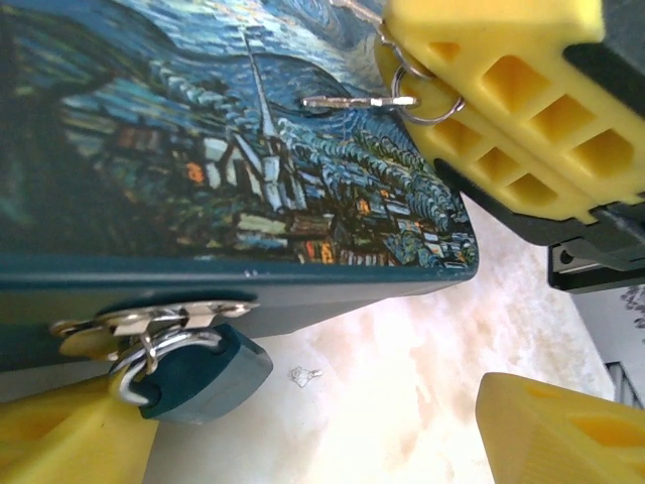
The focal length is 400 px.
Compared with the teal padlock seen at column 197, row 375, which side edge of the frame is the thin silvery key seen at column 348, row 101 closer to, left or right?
right
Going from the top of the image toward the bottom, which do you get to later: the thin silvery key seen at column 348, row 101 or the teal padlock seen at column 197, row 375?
the teal padlock
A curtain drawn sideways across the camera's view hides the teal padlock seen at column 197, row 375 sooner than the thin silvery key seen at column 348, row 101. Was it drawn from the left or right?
left
